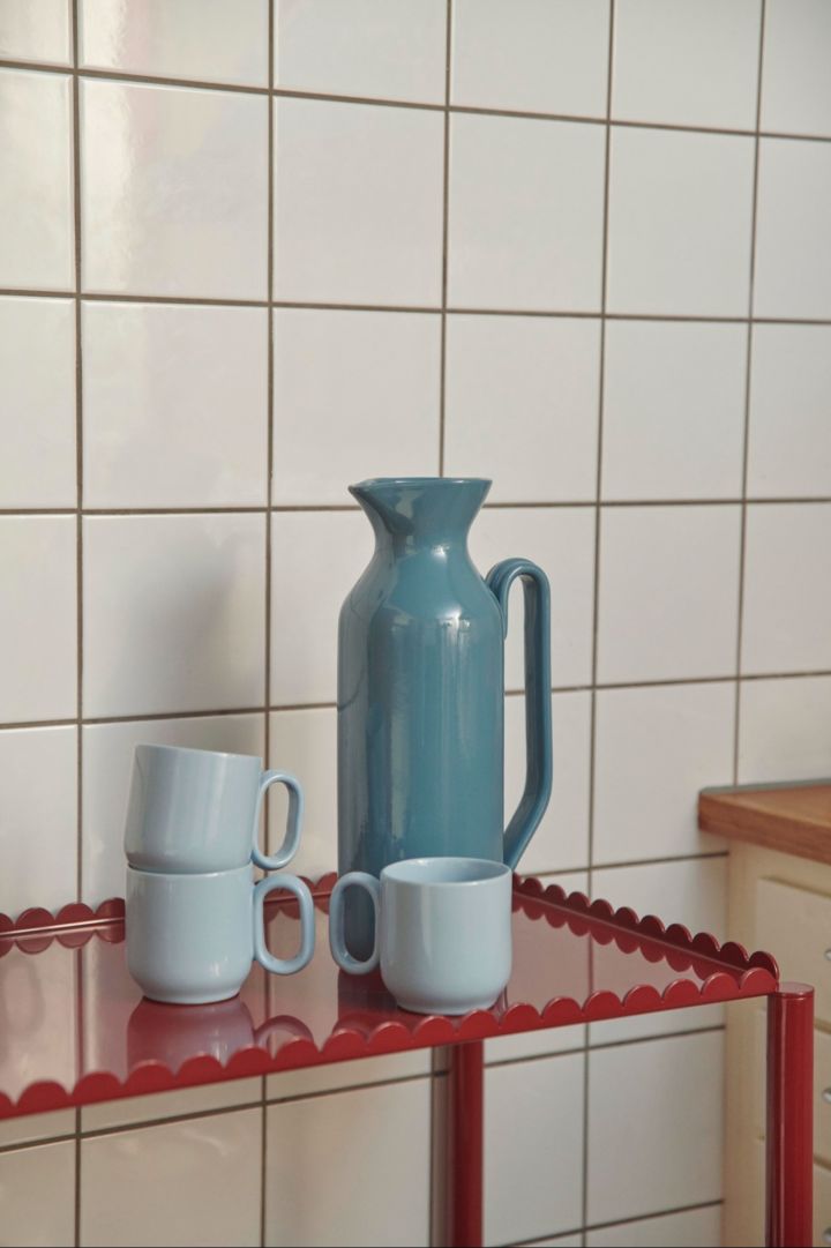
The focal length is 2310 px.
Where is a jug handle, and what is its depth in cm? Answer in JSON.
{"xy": [533, 696], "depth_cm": 154.2}
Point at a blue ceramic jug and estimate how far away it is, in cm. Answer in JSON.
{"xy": [432, 690], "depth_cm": 142.2}
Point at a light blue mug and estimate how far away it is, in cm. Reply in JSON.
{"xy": [206, 933], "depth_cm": 135.2}
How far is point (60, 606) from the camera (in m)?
1.601
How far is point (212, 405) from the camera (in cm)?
163.5
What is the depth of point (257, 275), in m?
1.639
